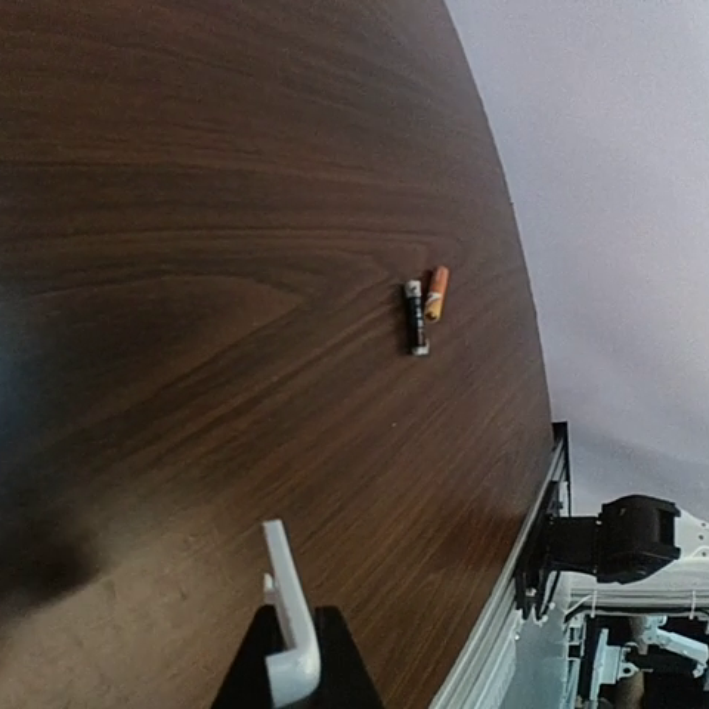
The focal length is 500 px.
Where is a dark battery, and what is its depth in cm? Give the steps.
Pixel: (412, 288)
Edge pixels: (412, 279), (420, 354)
Apparent size = sqrt((420 - 412)**2 + (354 - 279)**2) = 75 px
Physical size ~ 4.3 cm
Depth = focal length * physical size / apparent size = 500 * 4.3 / 75 = 28.7 cm
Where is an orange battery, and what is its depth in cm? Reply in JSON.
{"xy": [442, 276], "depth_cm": 30.6}
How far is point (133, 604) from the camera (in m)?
0.13
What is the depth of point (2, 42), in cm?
10.7
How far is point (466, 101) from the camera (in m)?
0.47
